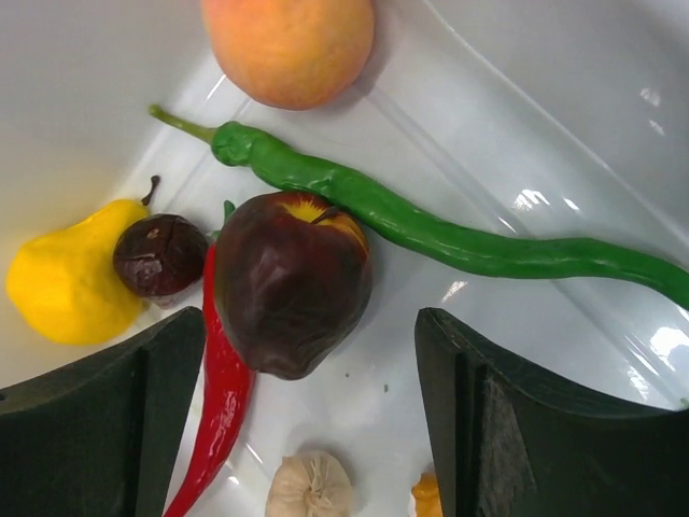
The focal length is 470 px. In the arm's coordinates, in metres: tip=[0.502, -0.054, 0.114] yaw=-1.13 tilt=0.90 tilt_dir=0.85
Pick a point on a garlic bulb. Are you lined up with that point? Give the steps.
Garlic bulb: at (308, 488)
Spot straight below the gripper: (397, 285)
Error right in the picture ≈ -0.034 m
Error up in the picture ≈ -0.098 m
Picture right, in the arm's axes = (cos(yaw), sin(yaw)) = (cos(-1.13), sin(-1.13)) = (0.427, -0.904)
Picture up, in the arm's axes = (-sin(yaw), cos(yaw)) = (0.904, 0.427)
Move = error right × picture right + error up × picture up = -0.034 × (0.427, -0.904) + (-0.098) × (0.904, 0.427) = (-0.103, -0.011) m
Target = tip + move = (0.502, -0.054) + (-0.103, -0.011) = (0.399, -0.065) m
Distance to move = √((-0.103)² + (-0.011)²) = 0.104 m
Lined up (within 0.02 m)? 0.104 ≥ 0.02, so no
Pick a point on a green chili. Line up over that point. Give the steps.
Green chili: at (458, 240)
Spot straight below the gripper: (397, 285)
Error right in the picture ≈ 0.032 m
Error up in the picture ≈ 0.024 m
Picture right, in the arm's axes = (cos(yaw), sin(yaw)) = (cos(-1.13), sin(-1.13)) = (0.427, -0.904)
Picture up, in the arm's axes = (-sin(yaw), cos(yaw)) = (0.904, 0.427)
Move = error right × picture right + error up × picture up = 0.032 × (0.427, -0.904) + 0.024 × (0.904, 0.427) = (0.035, -0.019) m
Target = tip + move = (0.502, -0.054) + (0.035, -0.019) = (0.537, -0.073) m
Distance to move = √(0.035² + (-0.019)²) = 0.040 m
Lined up already (within 0.02 m)? 0.040 ≥ 0.02, so no
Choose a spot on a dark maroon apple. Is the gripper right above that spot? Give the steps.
Dark maroon apple: at (291, 269)
Spot straight below the gripper: (397, 285)
Error right in the picture ≈ -0.024 m
Error up in the picture ≈ 0.012 m
Picture right, in the arm's axes = (cos(yaw), sin(yaw)) = (cos(-1.13), sin(-1.13)) = (0.427, -0.904)
Picture up, in the arm's axes = (-sin(yaw), cos(yaw)) = (0.904, 0.427)
Move = error right × picture right + error up × picture up = -0.024 × (0.427, -0.904) + 0.012 × (0.904, 0.427) = (0.001, 0.027) m
Target = tip + move = (0.502, -0.054) + (0.001, 0.027) = (0.503, -0.027) m
Distance to move = √(0.001² + 0.027²) = 0.027 m
Lined up (within 0.02 m)? 0.027 ≥ 0.02, so no
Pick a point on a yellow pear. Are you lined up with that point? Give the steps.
Yellow pear: at (71, 290)
Spot straight below the gripper: (397, 285)
Error right in the picture ≈ -0.161 m
Error up in the picture ≈ -0.004 m
Picture right, in the arm's axes = (cos(yaw), sin(yaw)) = (cos(-1.13), sin(-1.13)) = (0.427, -0.904)
Picture up, in the arm's axes = (-sin(yaw), cos(yaw)) = (0.904, 0.427)
Move = error right × picture right + error up × picture up = -0.161 × (0.427, -0.904) + (-0.004) × (0.904, 0.427) = (-0.072, 0.144) m
Target = tip + move = (0.502, -0.054) + (-0.072, 0.144) = (0.430, 0.090) m
Distance to move = √((-0.072)² + 0.144²) = 0.161 m
Lined up (within 0.02 m)? 0.161 ≥ 0.02, so no
